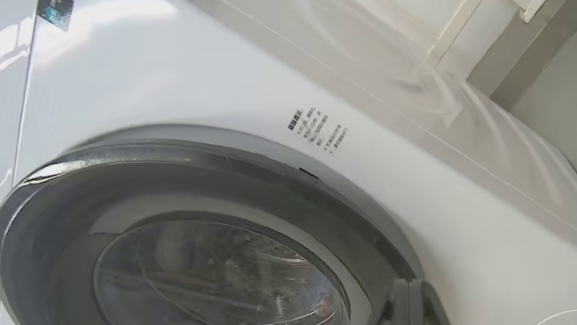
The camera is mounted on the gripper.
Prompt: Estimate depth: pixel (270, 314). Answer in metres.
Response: 0.535 metres

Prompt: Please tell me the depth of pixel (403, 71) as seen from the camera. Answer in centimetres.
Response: 48.8 centimetres

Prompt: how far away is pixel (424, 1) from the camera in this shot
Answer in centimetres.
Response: 100.9 centimetres

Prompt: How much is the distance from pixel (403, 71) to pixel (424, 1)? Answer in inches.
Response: 24.3 inches

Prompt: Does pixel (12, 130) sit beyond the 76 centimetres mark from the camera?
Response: nope

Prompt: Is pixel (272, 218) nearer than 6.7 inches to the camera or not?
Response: nope

